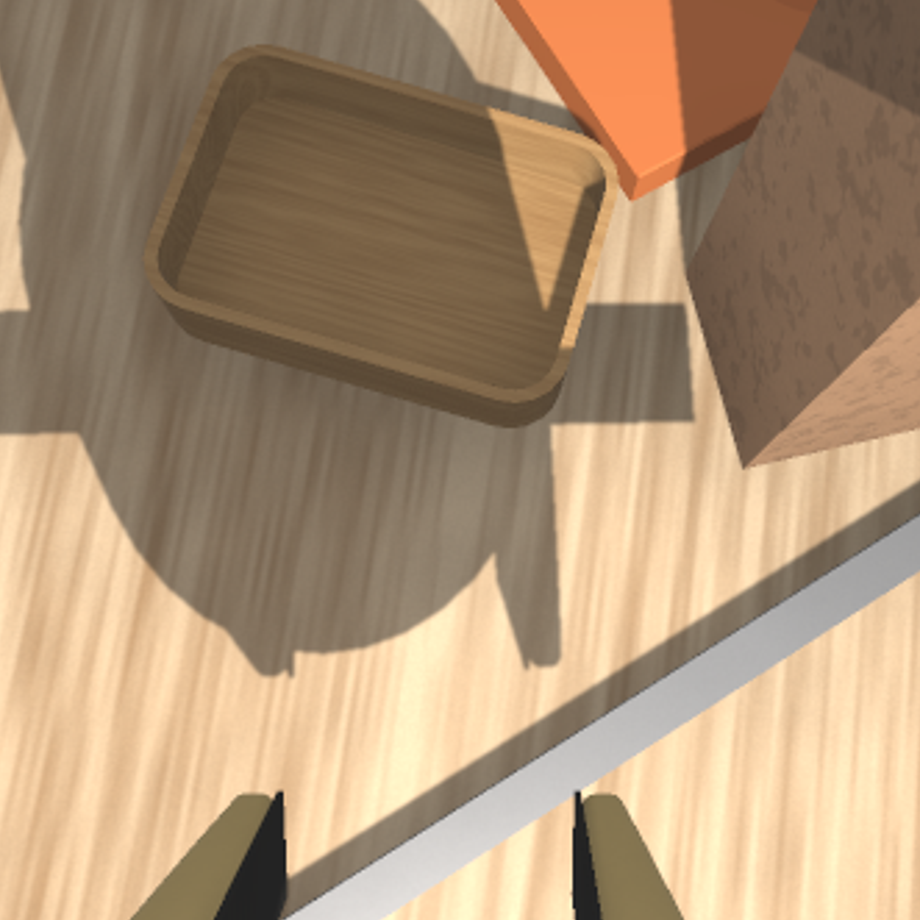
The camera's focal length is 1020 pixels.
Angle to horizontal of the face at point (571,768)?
0 degrees
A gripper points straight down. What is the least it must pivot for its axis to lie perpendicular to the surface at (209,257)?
0 degrees
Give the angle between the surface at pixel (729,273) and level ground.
90 degrees
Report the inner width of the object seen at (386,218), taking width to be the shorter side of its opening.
5.2 cm
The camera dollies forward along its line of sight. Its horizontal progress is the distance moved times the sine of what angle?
16 degrees
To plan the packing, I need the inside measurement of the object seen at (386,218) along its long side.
7.6 cm
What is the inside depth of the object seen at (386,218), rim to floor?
1.3 cm
